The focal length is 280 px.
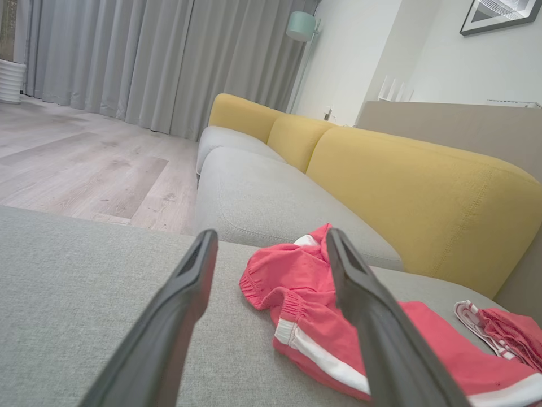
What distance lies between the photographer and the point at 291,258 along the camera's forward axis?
0.999 feet

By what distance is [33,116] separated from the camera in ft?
7.321

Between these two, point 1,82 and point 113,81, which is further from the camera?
point 113,81

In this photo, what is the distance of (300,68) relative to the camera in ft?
11.454

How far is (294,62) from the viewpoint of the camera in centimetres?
352.7

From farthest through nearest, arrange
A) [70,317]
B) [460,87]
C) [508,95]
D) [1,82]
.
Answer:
[1,82] → [460,87] → [508,95] → [70,317]

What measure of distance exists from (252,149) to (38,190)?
1.113 m

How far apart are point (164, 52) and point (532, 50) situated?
3256 mm

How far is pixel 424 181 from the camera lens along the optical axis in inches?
33.33

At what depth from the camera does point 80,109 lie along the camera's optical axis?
10.391ft

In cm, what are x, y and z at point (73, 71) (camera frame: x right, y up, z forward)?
(-220.8, 147.9, 306.4)

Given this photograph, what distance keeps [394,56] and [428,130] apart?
814 mm

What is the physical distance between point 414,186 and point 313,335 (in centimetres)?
79.2

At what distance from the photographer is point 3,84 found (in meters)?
2.289

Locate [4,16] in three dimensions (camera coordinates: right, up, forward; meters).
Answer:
(-2.275, 1.599, 2.256)

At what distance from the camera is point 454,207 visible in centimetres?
73.6

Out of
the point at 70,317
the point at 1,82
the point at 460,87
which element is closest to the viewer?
the point at 70,317

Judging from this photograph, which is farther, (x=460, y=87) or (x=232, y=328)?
(x=460, y=87)

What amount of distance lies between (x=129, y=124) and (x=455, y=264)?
343.1 centimetres

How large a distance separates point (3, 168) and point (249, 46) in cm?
289.6

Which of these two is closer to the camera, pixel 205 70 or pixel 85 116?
pixel 85 116

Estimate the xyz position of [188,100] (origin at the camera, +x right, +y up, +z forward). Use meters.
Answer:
(-1.005, 1.251, 3.394)

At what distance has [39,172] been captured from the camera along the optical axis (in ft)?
4.312
